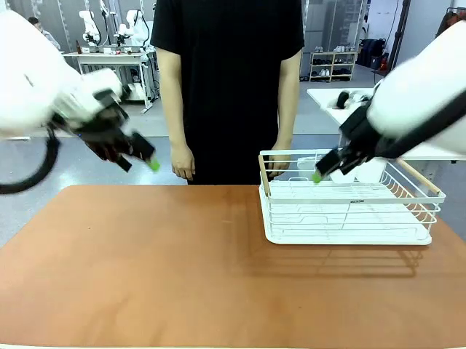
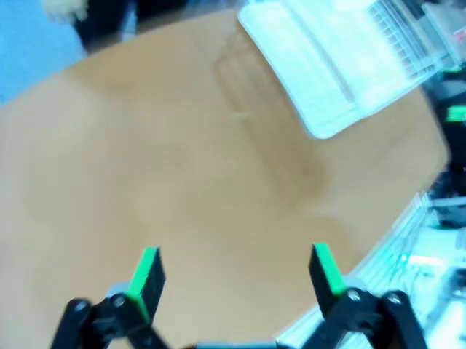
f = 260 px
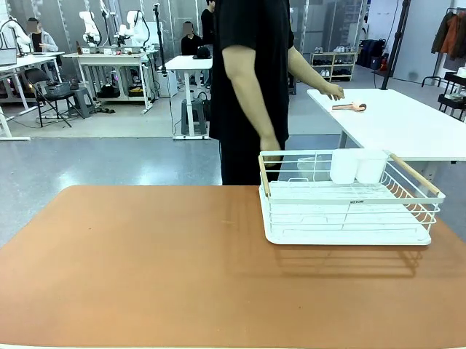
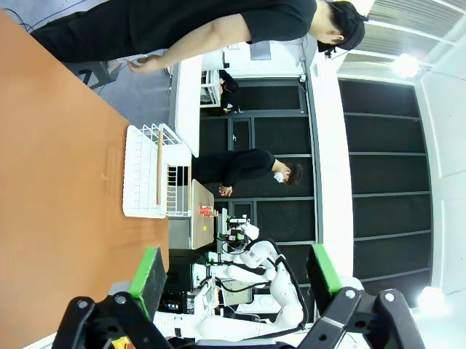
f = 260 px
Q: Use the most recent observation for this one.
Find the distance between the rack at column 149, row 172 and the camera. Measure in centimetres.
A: 103.0 cm
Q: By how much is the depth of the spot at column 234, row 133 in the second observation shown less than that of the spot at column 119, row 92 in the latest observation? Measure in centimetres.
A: 189.4 cm
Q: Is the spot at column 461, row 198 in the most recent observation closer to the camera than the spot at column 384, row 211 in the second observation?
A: no
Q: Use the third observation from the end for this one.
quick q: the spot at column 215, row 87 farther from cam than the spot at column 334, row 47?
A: no
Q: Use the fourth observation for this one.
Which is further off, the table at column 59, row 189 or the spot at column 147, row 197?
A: the spot at column 147, row 197
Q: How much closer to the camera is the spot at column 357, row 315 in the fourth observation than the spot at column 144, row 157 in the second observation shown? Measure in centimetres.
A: 28.6 cm
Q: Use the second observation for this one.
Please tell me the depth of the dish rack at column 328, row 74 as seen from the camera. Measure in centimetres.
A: 51.1 cm
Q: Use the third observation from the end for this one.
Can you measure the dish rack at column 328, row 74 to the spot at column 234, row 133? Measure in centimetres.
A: 26.4 cm
